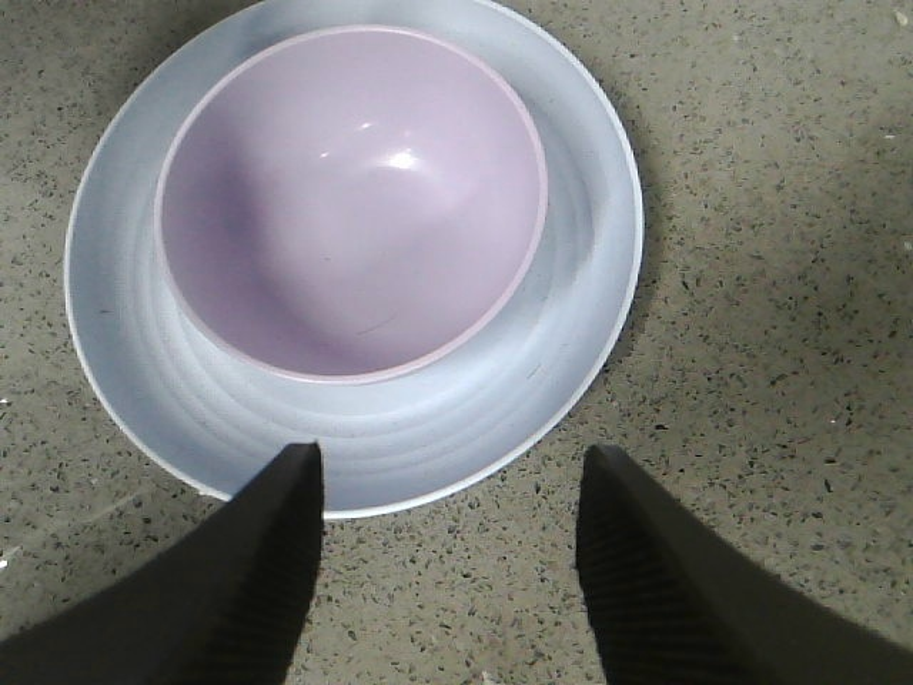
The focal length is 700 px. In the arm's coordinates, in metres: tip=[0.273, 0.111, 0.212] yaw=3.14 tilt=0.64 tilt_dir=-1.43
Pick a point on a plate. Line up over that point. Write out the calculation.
Plate: pixel (407, 441)
Going straight down, the gripper lands at: (491, 504)
Offset right in the picture ≈ -0.029 m
Offset up in the picture ≈ 0.021 m
Picture right, in the arm's axes = (cos(yaw), sin(yaw)) = (cos(3.14), sin(3.14)) = (-1.000, 0.002)
Picture up, in the arm's axes = (-sin(yaw), cos(yaw)) = (-0.002, -1.000)
Move = offset right * picture right + offset up * picture up = -0.029 * (-1.000, 0.002) + 0.021 * (-0.002, -1.000) = (0.029, -0.021) m
Goal = tip + move = (0.273, 0.111) + (0.029, -0.021) = (0.302, 0.090) m
Distance to move = sqrt(0.029^2 + (-0.021)^2) = 0.036 m
Lined up already (within 0.02 m)? 0.036 >= 0.02, so no
